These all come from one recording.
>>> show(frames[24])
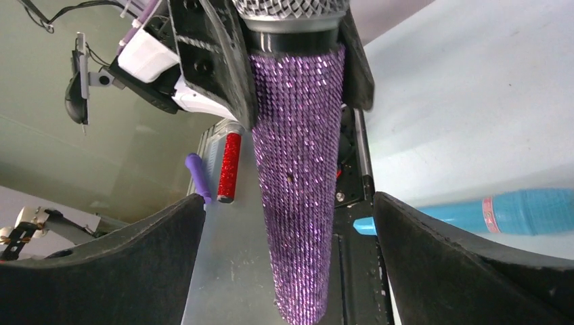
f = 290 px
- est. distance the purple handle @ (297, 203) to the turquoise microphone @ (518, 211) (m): 0.25
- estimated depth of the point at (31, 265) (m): 0.05
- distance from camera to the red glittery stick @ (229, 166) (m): 0.70
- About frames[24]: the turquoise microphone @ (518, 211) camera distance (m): 0.27
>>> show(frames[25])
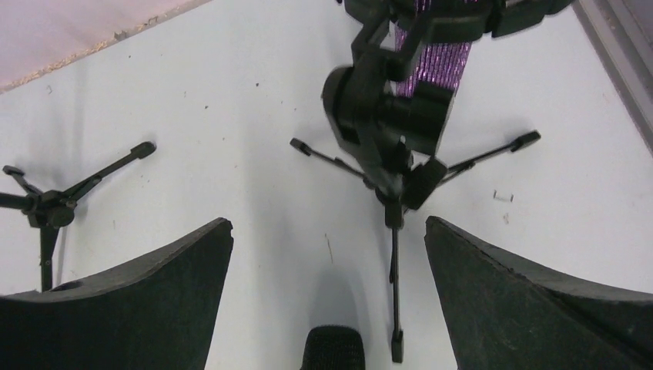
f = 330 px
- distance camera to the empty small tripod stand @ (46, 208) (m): 0.33
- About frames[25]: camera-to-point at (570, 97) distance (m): 0.25
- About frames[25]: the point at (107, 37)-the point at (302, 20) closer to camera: point at (302, 20)
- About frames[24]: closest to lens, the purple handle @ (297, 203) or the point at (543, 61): purple handle @ (297, 203)
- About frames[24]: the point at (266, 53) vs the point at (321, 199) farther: point at (321, 199)
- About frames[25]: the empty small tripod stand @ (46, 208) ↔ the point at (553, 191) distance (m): 0.46
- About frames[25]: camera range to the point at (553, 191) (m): 0.24
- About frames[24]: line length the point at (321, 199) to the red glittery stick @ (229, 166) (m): 0.58
